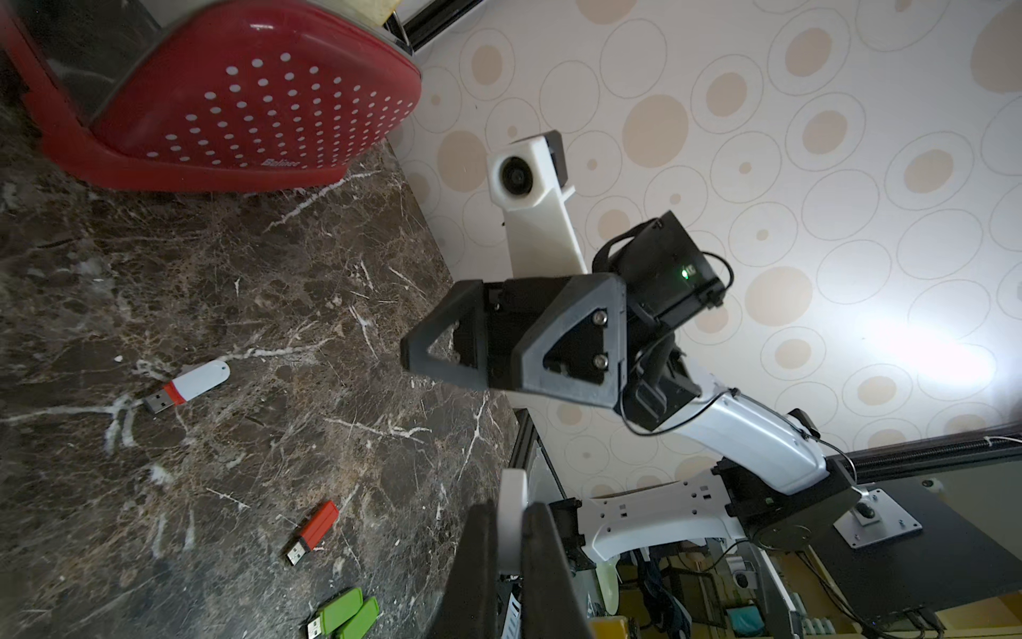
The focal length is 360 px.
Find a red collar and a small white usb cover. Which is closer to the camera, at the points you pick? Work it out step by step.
Red collar: pixel (178, 392), depth ≈ 25.4 cm
Small white usb cover: pixel (511, 511), depth ≈ 9.0 cm
Depths: 9.0 < 25.4
Closer: small white usb cover
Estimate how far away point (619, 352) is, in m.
0.19
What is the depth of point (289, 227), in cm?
39.5
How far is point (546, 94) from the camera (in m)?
0.63
